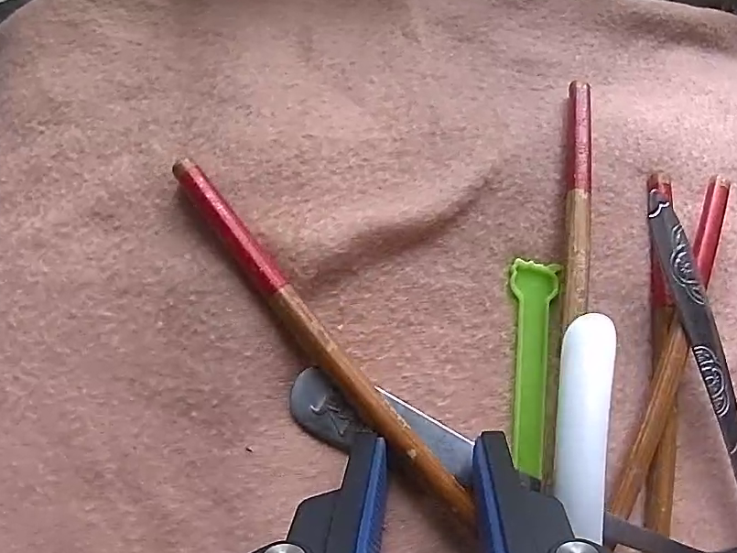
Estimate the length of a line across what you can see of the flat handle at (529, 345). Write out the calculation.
Actual size ≈ 5.6 cm
Edge pixels: (523, 472), (534, 261)
Size in the image = sqrt((534 - 523)^2 + (472 - 261)^2) = 211 px
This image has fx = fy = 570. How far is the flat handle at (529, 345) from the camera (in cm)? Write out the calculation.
Depth = focal length * actual size / size in the image = 570 * 5.6 / 211 = 15.1 cm
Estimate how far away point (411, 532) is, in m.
0.125
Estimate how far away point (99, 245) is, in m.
0.133
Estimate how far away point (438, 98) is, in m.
0.164
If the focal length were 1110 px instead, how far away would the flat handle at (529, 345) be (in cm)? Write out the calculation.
Depth = focal length * actual size / size in the image = 1110 * 5.6 / 211 = 29.5 cm
